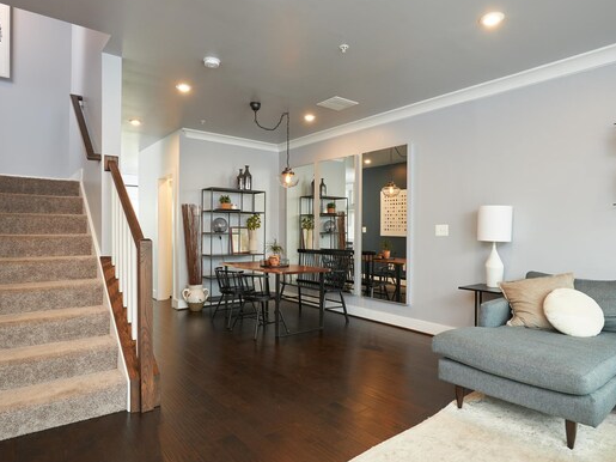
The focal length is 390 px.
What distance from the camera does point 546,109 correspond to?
140 inches

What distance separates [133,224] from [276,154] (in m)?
4.45

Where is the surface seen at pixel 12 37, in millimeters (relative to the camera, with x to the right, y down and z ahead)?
(-3769, -2468, 5078)

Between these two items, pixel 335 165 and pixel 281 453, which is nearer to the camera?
pixel 281 453

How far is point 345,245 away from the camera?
5.62 meters

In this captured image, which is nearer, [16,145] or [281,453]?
[281,453]

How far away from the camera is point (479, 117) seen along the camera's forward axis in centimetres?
407

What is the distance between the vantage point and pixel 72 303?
314 cm

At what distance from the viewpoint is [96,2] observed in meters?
2.68

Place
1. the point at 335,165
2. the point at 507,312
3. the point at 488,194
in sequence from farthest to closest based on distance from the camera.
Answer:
the point at 335,165 → the point at 488,194 → the point at 507,312

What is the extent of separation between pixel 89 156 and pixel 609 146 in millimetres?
4547

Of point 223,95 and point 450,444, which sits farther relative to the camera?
point 223,95

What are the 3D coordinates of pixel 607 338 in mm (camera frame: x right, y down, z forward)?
(2036, 728, 2556)

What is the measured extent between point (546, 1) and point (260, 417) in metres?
3.29

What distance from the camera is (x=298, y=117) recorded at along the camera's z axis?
5.23 m

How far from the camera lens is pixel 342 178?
18.5ft

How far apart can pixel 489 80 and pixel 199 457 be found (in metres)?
4.06

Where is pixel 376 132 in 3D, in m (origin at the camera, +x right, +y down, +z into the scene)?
(0.92, -1.32, 5.17)

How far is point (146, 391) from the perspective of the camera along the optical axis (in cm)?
259

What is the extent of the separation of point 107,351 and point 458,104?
4.12 m

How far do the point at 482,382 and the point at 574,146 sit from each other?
232 cm

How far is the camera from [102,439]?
2.24 metres

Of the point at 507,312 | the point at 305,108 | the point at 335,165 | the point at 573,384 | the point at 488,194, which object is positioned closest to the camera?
the point at 573,384
